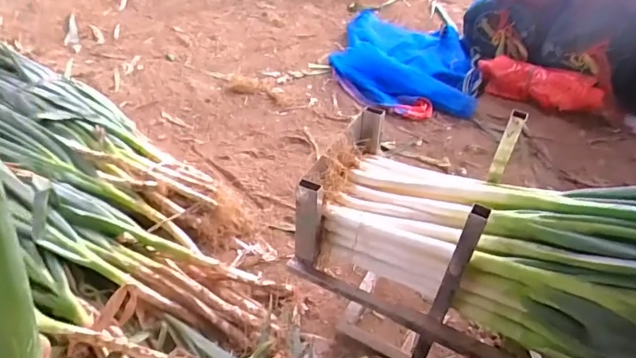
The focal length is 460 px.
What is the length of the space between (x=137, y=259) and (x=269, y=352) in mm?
306

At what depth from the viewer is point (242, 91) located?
4.787 ft

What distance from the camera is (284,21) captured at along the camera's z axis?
180.5 centimetres

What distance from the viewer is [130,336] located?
81.4 centimetres

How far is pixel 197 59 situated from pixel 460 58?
2.886 ft

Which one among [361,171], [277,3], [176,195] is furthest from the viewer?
[277,3]

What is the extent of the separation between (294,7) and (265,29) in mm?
249

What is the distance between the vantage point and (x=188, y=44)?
1.65 m

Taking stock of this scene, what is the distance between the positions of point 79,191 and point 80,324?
315 mm

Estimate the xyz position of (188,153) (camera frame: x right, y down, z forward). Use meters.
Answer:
(-0.345, -0.069, 1.237)

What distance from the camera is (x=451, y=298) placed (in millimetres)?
691

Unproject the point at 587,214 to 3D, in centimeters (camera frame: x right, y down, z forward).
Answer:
(36.6, 4.8, 62.4)

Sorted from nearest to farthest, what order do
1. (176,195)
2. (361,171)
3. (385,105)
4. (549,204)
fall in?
(549,204)
(361,171)
(176,195)
(385,105)

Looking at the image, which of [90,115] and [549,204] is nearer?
[549,204]

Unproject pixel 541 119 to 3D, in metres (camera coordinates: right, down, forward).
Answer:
(0.642, -0.170, 1.325)

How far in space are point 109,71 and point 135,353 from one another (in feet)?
3.46

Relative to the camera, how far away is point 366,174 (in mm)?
816

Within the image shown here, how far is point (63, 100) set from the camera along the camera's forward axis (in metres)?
1.13

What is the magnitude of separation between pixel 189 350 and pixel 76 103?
0.69 meters

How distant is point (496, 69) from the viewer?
4.759ft

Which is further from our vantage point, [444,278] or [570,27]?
[570,27]

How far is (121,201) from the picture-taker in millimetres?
985

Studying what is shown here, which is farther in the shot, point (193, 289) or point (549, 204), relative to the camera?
point (193, 289)
